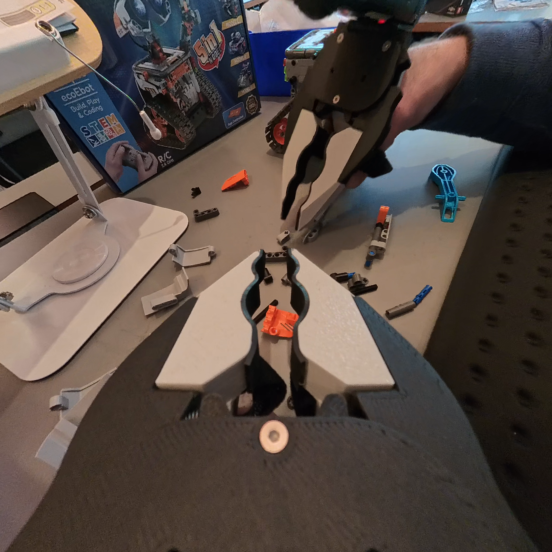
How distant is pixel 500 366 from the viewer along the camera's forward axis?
0.15 metres

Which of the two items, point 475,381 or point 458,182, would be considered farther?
point 458,182

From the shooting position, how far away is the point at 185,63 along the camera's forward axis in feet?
1.10

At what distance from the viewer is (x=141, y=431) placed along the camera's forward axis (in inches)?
2.11

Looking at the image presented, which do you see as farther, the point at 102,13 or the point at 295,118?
the point at 102,13

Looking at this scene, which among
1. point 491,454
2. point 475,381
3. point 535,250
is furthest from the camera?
point 535,250

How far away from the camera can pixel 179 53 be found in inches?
12.76

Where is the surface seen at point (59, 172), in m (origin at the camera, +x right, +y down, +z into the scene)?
(-0.403, -0.193, 0.431)

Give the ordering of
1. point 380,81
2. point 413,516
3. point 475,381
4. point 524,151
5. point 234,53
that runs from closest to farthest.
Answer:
point 413,516
point 475,381
point 380,81
point 524,151
point 234,53

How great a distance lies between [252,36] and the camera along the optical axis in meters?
0.43

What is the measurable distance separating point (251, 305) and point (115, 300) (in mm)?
204

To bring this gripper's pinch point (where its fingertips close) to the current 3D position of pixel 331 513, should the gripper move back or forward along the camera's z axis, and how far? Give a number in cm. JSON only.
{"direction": "back", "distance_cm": 11.2}

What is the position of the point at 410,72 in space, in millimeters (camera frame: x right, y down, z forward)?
(111, -167, 190)

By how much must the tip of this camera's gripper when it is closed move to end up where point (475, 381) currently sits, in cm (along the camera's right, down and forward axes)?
(12.4, 8.1, -0.7)

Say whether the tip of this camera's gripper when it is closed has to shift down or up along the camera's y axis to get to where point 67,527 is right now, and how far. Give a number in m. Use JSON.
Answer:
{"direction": "down", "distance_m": 0.057}

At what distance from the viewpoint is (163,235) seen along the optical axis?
0.29 metres

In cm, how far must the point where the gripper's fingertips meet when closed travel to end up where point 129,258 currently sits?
20.9

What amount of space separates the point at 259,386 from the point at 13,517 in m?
0.17

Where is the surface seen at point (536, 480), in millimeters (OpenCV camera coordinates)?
(130, 102, 116)

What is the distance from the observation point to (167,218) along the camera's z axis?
30.5cm

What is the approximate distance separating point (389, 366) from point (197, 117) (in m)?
0.46

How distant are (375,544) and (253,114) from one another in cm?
56.0

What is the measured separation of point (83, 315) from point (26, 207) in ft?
0.96

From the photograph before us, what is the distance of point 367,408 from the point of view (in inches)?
2.27

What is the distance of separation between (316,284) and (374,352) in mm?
38

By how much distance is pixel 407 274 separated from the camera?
0.22m

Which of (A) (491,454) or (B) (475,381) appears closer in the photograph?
(A) (491,454)
